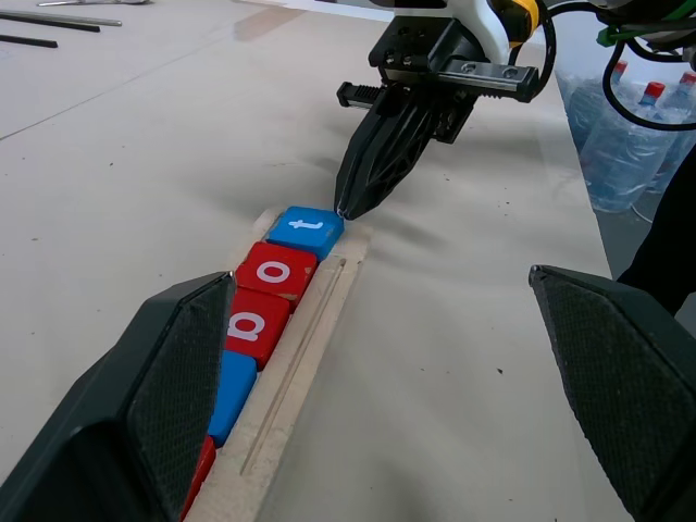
From the lens, point <666, 463> is about 0.061 metres away.
Point <372, 203> lies at roughly 0.217 metres from the camera.
Straight-line distance, point <189, 429> to point <372, 203>: 0.160 metres.
Looking through the camera, point <5, 54> is about 0.389 metres away.
The range from the camera to point <189, 429> is 0.073 metres.
The distance from the camera to point <91, 124> exceeds that to point <634, 460> by 0.233 metres.
The depth of point <261, 498> is 0.124 metres.
The estimated distance from point <634, 460> to point <5, 54> is 0.533 metres.
